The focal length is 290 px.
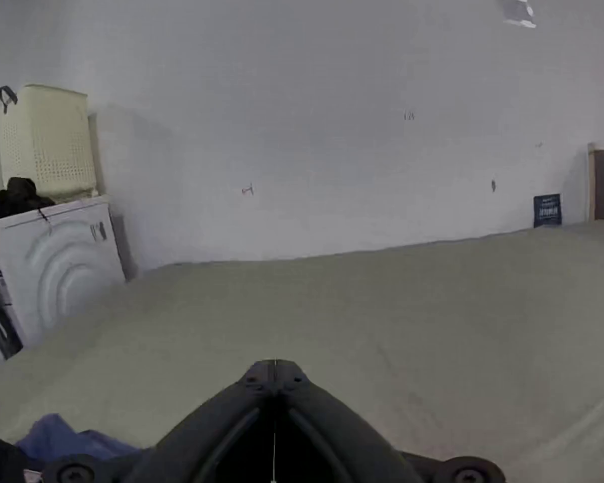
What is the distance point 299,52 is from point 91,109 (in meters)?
1.021

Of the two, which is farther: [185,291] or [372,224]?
[372,224]

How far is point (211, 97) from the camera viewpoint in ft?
3.248

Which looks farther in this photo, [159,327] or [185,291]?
[185,291]

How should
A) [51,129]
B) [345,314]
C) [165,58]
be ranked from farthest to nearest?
[165,58], [51,129], [345,314]

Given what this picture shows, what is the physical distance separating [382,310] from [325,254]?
544 mm

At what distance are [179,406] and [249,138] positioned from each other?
92.8 cm

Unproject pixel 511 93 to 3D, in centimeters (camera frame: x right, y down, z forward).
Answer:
(88.0, -59.7, 87.1)

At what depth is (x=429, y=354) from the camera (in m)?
0.394

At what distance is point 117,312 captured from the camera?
676mm

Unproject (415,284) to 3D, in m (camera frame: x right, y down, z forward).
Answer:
(0.278, 0.106, 0.662)

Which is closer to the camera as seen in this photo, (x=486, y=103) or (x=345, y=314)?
(x=345, y=314)

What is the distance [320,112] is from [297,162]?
0.206 m

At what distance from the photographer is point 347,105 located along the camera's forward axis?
95.9 centimetres

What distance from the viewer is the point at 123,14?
0.900 m

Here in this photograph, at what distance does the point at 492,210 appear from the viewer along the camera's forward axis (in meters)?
0.993

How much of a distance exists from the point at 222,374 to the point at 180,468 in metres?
0.407

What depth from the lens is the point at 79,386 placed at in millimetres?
351

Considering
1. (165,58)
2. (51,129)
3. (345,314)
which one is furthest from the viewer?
(165,58)

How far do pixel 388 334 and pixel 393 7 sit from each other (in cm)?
115.7

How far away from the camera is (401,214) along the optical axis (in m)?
1.032

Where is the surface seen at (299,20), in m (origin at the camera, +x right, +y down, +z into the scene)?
(0.010, -0.852, 0.888)

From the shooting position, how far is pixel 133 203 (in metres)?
1.124
